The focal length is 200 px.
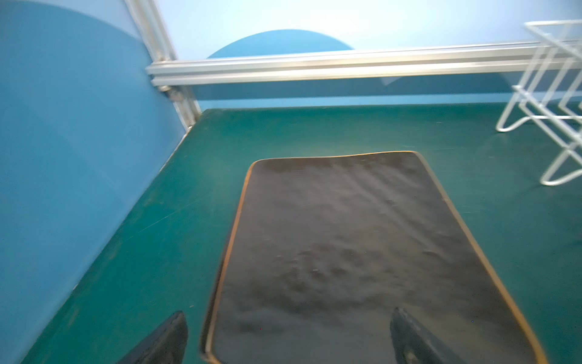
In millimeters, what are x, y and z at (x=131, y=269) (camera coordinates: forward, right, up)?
(225, -171, -68)

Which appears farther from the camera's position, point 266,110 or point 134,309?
point 266,110

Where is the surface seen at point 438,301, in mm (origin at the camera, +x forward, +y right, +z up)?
(146, 109, -65)

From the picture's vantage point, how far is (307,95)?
39.3 cm

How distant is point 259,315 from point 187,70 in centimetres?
39.1

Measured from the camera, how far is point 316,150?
0.319m

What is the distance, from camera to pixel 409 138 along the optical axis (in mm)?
316

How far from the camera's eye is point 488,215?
8.81 inches

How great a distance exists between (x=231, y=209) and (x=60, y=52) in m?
0.291

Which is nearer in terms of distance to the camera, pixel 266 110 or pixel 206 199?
pixel 206 199

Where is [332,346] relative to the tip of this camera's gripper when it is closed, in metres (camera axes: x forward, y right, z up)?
(0.041, 0.031, -0.038)

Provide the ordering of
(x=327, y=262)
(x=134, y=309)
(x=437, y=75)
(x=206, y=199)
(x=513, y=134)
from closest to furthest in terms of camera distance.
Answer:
(x=327, y=262), (x=134, y=309), (x=206, y=199), (x=513, y=134), (x=437, y=75)

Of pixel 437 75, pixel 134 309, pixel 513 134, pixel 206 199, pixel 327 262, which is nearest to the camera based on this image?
pixel 327 262

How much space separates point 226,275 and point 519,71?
497 mm

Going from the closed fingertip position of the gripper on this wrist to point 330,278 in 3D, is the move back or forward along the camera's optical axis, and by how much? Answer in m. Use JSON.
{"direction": "forward", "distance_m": 0.069}

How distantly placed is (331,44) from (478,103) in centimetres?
27.1

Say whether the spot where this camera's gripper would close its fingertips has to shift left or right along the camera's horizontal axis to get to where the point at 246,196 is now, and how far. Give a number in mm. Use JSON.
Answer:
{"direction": "left", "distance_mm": 43}

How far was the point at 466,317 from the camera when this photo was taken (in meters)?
0.138

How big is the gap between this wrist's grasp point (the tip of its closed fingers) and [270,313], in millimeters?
63

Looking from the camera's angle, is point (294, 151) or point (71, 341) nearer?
point (71, 341)

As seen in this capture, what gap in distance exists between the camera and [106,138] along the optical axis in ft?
1.029

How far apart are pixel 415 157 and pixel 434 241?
0.102 meters

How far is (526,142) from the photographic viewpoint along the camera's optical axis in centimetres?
28.6

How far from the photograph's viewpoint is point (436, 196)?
200mm

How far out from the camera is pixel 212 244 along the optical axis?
230mm

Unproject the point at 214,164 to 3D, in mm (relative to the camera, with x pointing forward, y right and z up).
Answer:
(323, -115, 57)

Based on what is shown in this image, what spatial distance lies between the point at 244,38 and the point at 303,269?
0.391m
